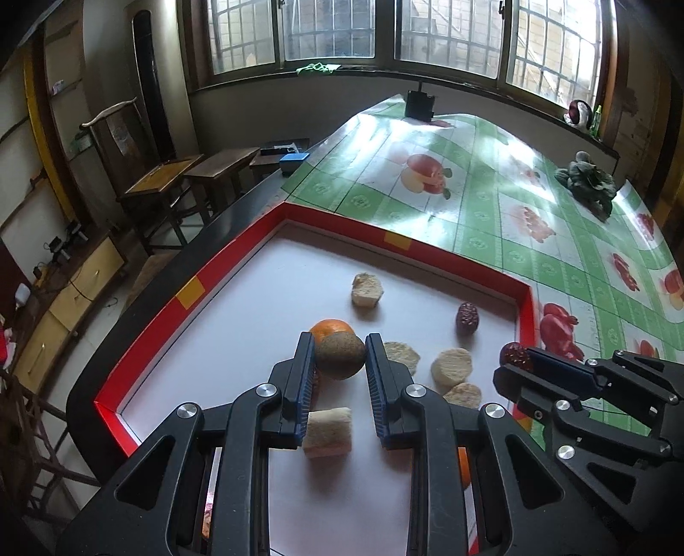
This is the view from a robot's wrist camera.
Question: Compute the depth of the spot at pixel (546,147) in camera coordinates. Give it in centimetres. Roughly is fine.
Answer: 92 centimetres from the camera.

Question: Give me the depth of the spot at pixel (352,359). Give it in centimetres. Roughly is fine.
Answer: Maybe 11 centimetres.

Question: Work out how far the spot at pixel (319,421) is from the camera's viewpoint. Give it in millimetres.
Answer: 125 millimetres.

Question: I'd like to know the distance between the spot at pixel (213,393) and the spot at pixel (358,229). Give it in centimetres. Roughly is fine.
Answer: Looks like 19 centimetres.

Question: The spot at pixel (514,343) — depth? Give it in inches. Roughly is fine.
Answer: 5 inches.

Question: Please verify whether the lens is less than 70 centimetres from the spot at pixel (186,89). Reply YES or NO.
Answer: NO

